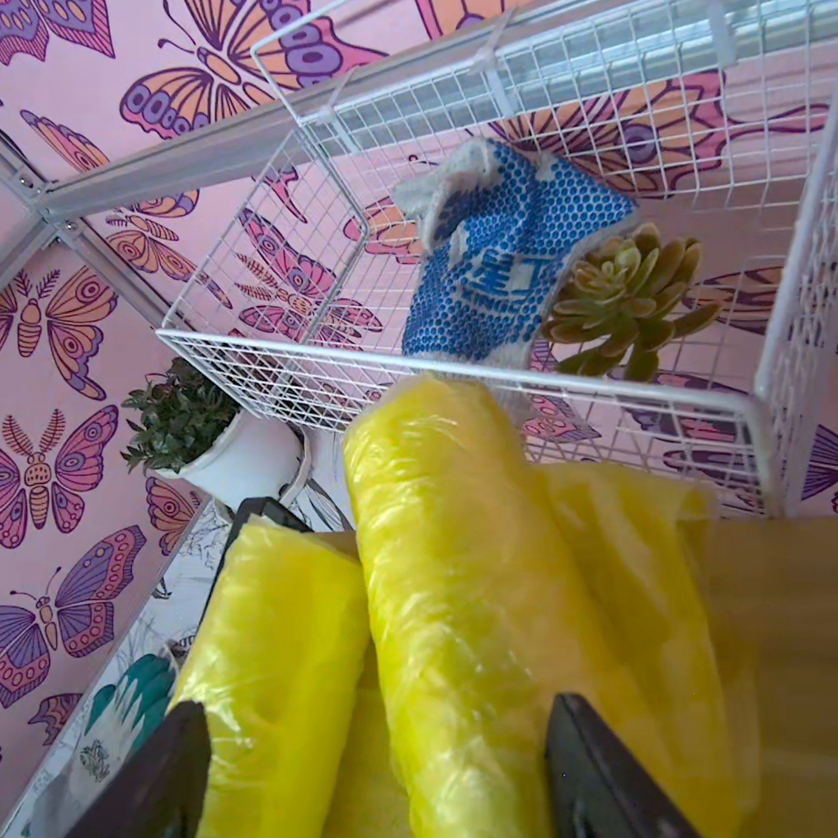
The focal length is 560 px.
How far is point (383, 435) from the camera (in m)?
0.152
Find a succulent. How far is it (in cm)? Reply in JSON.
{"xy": [628, 307], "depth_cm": 20.9}
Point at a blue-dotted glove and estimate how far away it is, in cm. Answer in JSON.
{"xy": [505, 271], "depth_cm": 26.5}
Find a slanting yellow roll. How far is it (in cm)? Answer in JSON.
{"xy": [465, 616], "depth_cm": 11.1}
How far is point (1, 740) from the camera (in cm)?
74.7
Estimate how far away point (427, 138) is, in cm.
30.2
